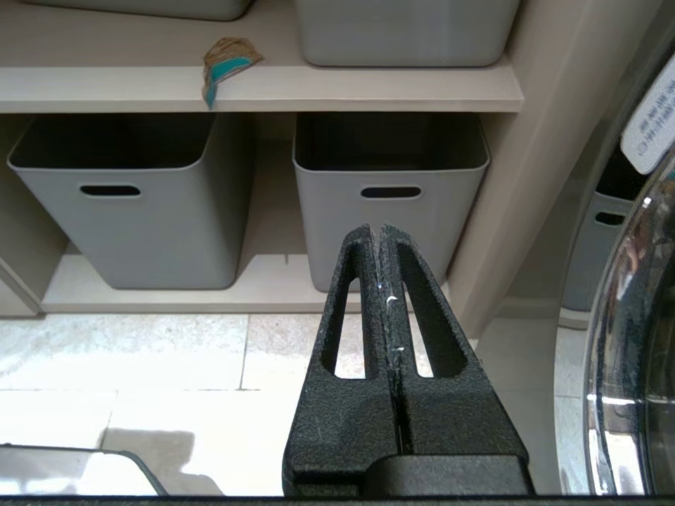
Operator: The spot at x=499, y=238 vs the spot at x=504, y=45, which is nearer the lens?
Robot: spot at x=504, y=45
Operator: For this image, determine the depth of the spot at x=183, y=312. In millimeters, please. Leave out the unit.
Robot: 835
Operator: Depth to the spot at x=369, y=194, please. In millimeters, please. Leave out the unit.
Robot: 612
